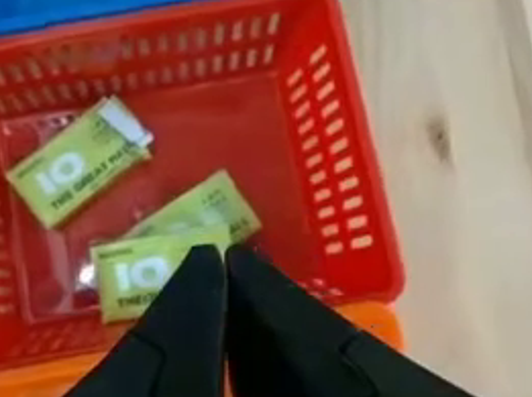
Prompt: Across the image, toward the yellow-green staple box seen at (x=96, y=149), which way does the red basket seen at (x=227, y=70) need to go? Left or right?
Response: Left.

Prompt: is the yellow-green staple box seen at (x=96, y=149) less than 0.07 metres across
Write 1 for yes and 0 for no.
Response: 1

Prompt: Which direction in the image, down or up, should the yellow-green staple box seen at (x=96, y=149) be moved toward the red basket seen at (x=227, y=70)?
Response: Up.

